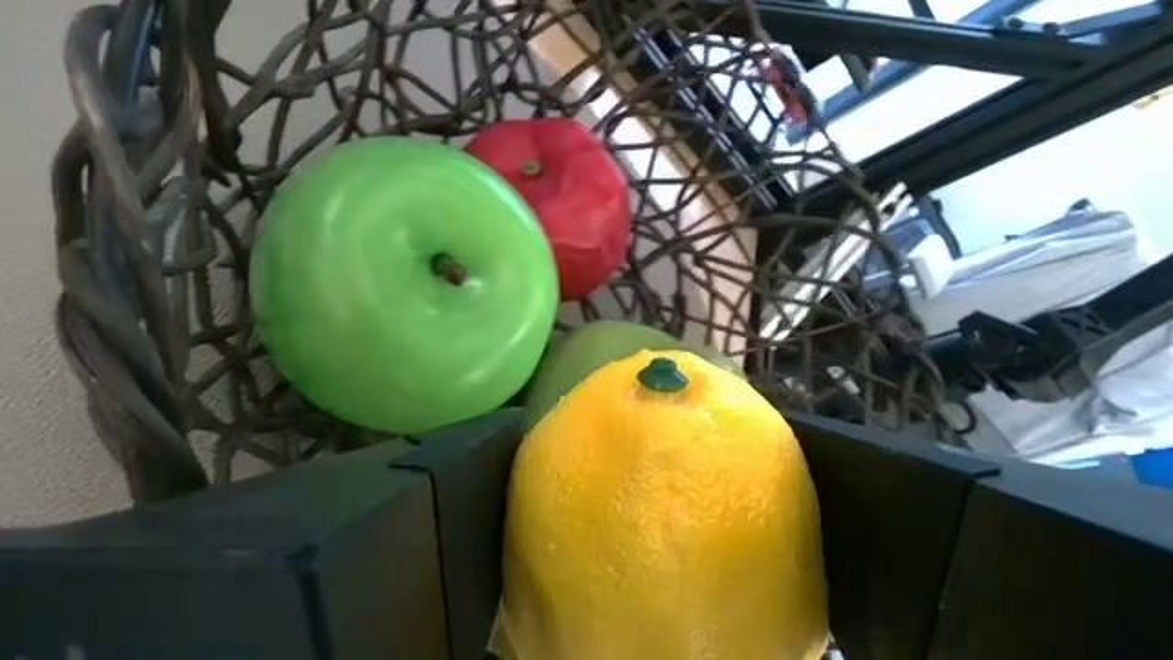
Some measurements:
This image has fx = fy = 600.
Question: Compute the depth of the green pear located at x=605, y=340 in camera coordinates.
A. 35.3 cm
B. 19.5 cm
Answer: B.

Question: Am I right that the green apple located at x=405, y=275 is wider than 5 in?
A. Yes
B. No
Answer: B.

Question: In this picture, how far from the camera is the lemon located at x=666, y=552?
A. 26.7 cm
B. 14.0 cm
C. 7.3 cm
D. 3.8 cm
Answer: C.

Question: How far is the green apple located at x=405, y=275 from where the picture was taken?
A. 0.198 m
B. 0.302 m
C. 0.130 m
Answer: C.

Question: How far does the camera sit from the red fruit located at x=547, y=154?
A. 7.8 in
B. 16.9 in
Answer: A.

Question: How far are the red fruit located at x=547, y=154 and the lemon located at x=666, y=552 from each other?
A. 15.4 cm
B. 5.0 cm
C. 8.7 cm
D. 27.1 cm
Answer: A.

